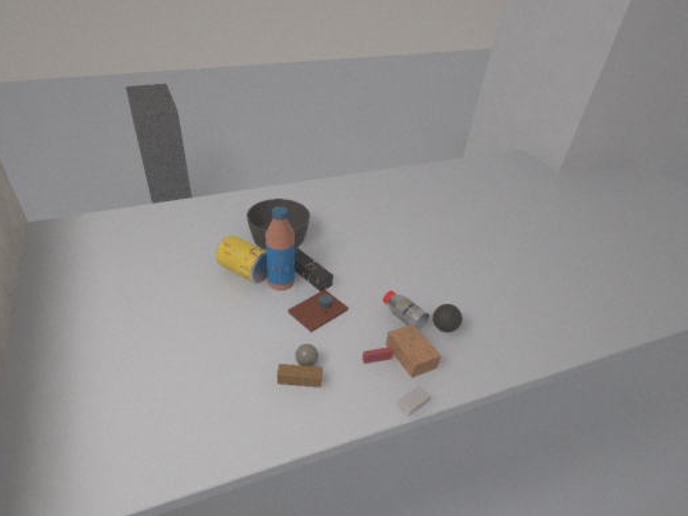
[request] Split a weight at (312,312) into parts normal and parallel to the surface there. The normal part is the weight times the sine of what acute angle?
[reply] 89°
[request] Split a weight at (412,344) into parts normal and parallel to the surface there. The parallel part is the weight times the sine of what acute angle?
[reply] 0°
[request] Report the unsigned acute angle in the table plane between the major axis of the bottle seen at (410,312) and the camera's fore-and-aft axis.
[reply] 44°
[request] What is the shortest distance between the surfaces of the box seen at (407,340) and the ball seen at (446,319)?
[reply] 49 millimetres
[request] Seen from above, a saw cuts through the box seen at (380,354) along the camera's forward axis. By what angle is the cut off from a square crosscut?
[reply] 17°
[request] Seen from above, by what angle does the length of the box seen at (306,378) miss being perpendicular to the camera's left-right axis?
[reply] 88°
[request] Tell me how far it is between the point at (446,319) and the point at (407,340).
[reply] 95 millimetres
